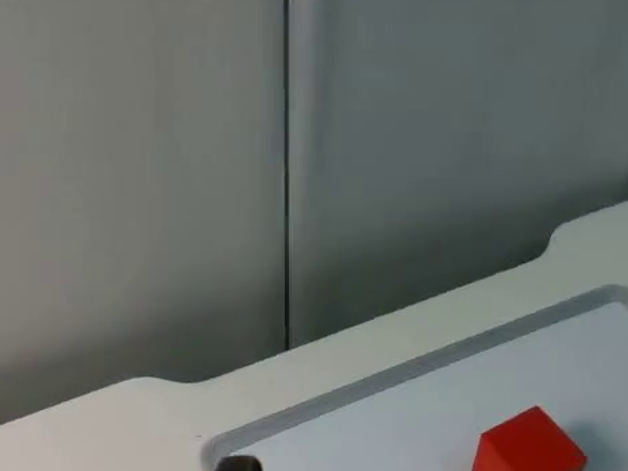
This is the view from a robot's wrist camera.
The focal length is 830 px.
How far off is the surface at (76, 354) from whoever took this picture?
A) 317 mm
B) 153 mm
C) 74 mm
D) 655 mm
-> D
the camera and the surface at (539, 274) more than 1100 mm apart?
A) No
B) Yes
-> A
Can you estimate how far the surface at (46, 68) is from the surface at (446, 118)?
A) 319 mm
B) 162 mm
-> A
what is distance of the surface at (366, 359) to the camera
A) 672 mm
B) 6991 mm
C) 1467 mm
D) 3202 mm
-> A
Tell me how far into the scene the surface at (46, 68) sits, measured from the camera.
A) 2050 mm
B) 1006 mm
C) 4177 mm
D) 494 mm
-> D
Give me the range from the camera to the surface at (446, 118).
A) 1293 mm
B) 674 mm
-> B
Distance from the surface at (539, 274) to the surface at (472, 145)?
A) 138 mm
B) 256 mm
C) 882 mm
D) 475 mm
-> A
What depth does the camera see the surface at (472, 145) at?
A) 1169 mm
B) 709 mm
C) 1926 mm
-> B
